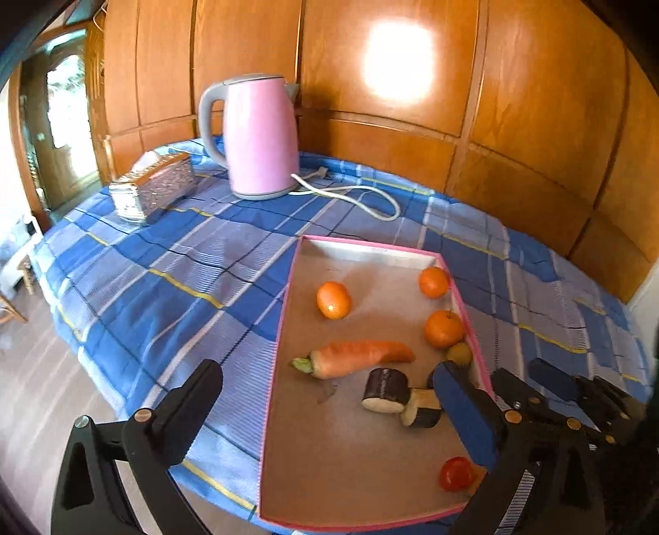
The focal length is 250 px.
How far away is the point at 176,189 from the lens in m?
0.435

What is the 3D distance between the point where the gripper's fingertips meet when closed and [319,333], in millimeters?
115

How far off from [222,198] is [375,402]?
464mm

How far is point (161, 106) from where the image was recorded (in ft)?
1.924

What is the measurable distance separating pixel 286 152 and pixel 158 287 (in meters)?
0.322

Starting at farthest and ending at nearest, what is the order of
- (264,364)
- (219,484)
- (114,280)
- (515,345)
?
(114,280), (515,345), (264,364), (219,484)

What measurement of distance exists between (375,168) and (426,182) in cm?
12.0

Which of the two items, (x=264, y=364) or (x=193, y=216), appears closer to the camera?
(x=264, y=364)

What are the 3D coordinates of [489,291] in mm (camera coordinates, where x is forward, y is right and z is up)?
(327, 246, -7)

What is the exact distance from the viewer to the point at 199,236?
36.2 centimetres

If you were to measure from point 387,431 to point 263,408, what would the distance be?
0.348 ft

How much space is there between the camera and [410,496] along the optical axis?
0.456 feet

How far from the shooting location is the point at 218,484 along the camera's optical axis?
14.1 cm

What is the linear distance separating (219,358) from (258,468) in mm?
109

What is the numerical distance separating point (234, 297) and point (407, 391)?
0.672 ft

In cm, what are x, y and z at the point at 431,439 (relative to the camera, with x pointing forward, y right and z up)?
(17.5, 8.9, -13.1)

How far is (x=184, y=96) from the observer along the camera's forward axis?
1.790 ft

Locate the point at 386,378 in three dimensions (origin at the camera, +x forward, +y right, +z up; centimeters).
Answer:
(18.0, 4.5, -7.0)

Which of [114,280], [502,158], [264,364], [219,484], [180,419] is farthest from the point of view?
[502,158]

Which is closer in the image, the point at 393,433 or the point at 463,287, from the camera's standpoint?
the point at 393,433

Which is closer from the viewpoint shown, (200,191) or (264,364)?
(264,364)

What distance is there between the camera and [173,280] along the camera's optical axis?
288 millimetres

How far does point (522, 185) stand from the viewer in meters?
0.407

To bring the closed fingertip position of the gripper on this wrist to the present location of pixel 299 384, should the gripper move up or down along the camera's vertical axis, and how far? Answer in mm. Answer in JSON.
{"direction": "down", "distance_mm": 49}

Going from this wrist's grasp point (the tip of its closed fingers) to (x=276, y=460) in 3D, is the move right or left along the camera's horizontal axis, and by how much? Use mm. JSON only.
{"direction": "left", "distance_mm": 38}

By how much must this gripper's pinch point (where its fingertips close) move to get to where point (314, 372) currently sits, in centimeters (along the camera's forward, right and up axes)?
(6.2, -1.0, -3.3)

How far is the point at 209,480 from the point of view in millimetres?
142
